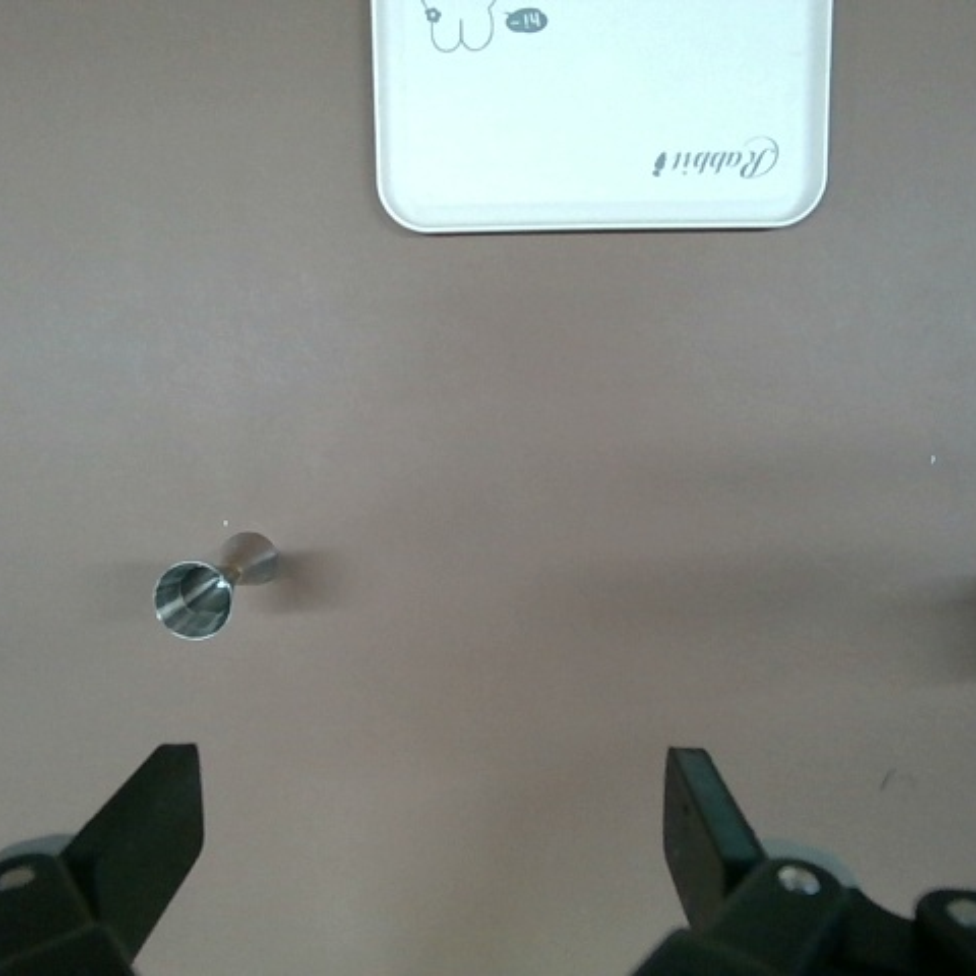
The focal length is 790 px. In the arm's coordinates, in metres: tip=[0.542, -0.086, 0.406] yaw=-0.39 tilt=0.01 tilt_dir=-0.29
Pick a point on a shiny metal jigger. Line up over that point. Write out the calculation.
Shiny metal jigger: pixel (194, 594)
Going straight down, the gripper lands at: (465, 533)
Offset right in the image: about -0.170 m
Offset up in the image: about -0.026 m
Image right, in the arm's axes = (cos(yaw), sin(yaw)) = (cos(-0.39), sin(-0.39)) = (0.925, -0.380)
Image up, in the arm's axes = (-sin(yaw), cos(yaw)) = (0.380, 0.925)
Move = offset right * image right + offset up * image up = -0.170 * (0.925, -0.380) + (-0.026) * (0.380, 0.925) = (-0.167, 0.041) m
Target = tip + move = (0.542, -0.086) + (-0.167, 0.041) = (0.375, -0.045) m
Distance to move = sqrt((-0.167)^2 + 0.041^2) = 0.172 m
Already lined up (within 0.02 m)? 0.172 >= 0.02, so no
